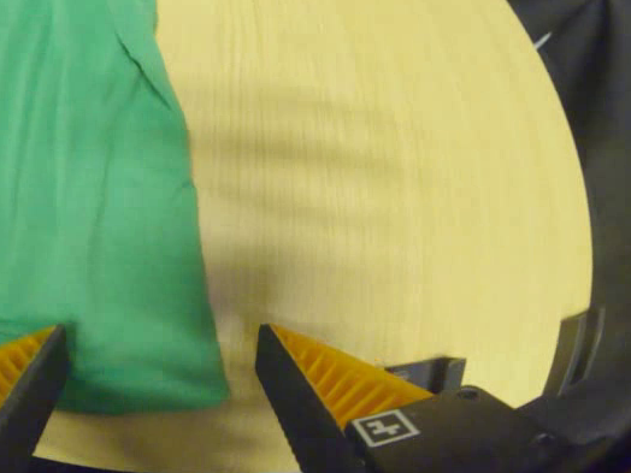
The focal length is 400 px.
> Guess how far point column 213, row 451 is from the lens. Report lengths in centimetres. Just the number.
15.8
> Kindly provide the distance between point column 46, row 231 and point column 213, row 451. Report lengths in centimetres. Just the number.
14.6
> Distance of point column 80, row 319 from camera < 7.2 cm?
No
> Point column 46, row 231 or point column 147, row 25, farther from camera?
point column 147, row 25
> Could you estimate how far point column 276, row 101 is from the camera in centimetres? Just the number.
19.1
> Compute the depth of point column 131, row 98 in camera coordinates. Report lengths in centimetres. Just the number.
16.3
